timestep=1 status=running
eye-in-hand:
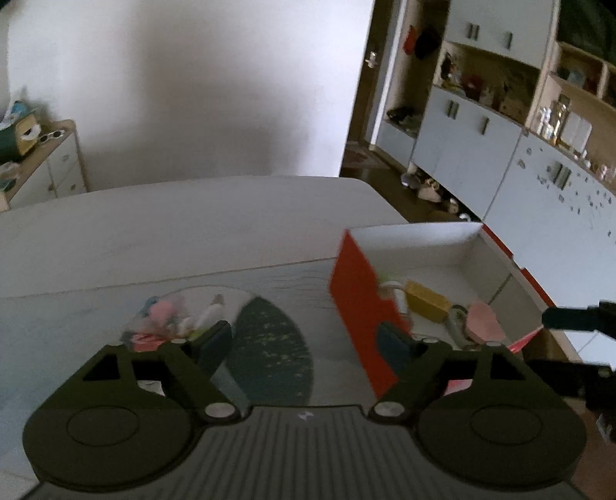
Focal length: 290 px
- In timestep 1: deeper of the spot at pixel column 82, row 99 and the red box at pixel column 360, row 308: spot at pixel column 82, row 99
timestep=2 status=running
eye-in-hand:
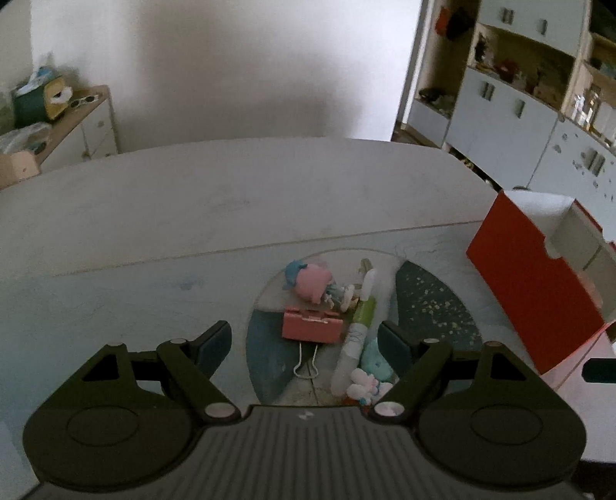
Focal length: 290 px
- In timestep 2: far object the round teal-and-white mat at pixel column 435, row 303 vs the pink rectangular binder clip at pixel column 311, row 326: round teal-and-white mat
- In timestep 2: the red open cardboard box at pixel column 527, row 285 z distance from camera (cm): 25.3
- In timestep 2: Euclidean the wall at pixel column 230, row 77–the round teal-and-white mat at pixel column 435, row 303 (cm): 105.1
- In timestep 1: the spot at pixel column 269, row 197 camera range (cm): 57.6
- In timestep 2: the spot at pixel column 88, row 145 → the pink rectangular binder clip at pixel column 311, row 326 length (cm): 89.1
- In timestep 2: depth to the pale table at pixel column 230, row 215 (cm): 35.3
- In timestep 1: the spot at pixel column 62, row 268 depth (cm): 35.0
